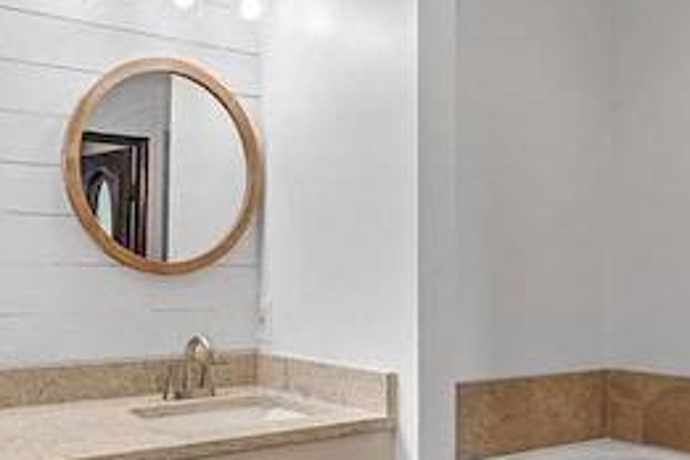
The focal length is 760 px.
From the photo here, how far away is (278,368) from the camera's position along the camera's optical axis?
2.14 meters

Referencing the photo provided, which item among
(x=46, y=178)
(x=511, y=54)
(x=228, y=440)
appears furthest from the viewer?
(x=511, y=54)

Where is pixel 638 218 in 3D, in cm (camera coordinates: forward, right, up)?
(339, 118, 3)

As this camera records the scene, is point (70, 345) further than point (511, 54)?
No

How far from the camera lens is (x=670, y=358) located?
3250 millimetres

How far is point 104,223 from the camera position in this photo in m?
1.97

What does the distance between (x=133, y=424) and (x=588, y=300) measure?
7.35ft

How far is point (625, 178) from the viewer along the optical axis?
11.3ft

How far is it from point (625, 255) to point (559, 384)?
25.0 inches

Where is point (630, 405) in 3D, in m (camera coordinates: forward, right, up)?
(3.32, 1.15, -0.74)

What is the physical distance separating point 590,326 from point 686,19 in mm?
1264

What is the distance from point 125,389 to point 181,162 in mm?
654

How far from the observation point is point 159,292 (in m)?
2.09

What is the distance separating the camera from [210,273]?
7.16ft

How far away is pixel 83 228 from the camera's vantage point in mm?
1945

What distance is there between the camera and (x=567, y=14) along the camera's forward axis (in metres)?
3.34

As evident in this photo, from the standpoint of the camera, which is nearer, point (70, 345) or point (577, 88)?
point (70, 345)

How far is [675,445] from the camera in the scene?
3.19 meters

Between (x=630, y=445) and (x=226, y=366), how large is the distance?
1921mm

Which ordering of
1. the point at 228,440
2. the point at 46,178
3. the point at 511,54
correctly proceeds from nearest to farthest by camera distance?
the point at 228,440
the point at 46,178
the point at 511,54

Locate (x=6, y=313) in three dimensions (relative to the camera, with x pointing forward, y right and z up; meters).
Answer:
(1.80, -0.86, -0.21)

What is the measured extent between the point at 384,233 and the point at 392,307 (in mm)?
177

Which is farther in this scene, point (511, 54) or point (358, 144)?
point (511, 54)
